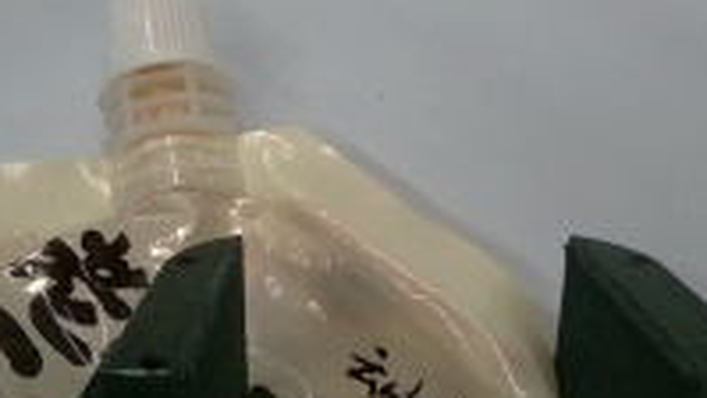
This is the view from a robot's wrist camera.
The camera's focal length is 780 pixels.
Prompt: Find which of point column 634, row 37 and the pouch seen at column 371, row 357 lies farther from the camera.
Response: point column 634, row 37

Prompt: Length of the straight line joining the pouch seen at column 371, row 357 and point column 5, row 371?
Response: 5.1 cm

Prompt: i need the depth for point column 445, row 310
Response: 11.0 cm

